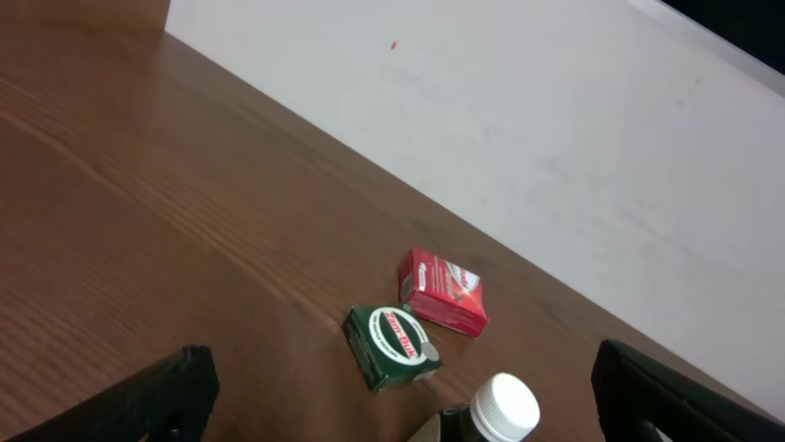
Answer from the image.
> Kindly provide the distance between the red box located at x=444, y=292 and the white cap located at x=503, y=409. Give it in millimetres.
roughly 192 millimetres
> Let me know the depth of the red box located at x=444, y=292. Give it in millimetres.
roughly 382 millimetres
> Let me know the length of the red box located at x=444, y=292. Give it in millimetres.
roughly 95 millimetres
